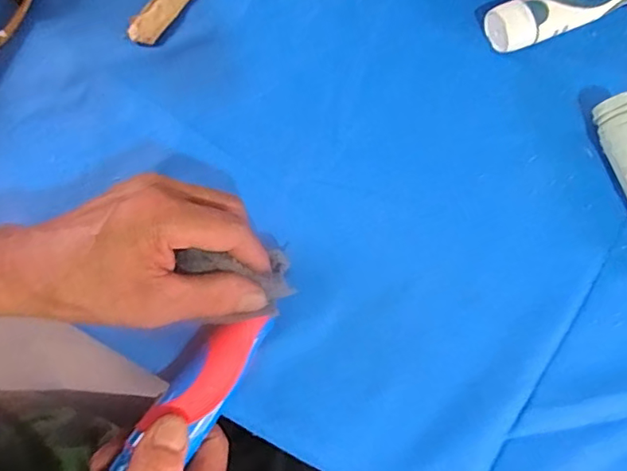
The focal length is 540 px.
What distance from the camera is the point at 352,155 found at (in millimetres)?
388

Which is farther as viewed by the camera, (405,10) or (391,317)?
(405,10)

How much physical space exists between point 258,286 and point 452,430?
0.149 m

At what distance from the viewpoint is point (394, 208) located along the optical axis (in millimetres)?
377

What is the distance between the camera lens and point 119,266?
279 mm

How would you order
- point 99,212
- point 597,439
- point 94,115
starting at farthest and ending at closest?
point 94,115 → point 597,439 → point 99,212

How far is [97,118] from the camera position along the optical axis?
39.0 cm

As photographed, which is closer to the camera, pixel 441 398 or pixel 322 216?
pixel 441 398

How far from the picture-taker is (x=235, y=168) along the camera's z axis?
38.2 centimetres

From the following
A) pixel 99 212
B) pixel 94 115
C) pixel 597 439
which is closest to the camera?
pixel 99 212

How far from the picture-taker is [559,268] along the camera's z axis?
1.194 ft

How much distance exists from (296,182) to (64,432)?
253mm

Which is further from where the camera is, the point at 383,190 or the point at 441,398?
the point at 383,190

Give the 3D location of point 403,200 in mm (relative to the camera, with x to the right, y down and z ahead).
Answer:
(63, -25, 379)

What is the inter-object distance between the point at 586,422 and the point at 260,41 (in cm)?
34.4

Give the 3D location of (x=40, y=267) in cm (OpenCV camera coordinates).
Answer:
(-13.9, 1.6, 28.0)

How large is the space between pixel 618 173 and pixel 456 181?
0.108 metres

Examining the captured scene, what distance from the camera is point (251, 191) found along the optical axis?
14.84 inches

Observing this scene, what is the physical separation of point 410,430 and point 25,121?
33.4 cm

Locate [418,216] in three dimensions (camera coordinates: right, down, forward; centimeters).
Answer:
(7.3, -1.3, 37.5)

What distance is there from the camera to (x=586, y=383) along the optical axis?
1.119 ft

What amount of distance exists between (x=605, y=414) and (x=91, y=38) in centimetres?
43.7

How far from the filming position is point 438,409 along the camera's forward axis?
33.8 centimetres
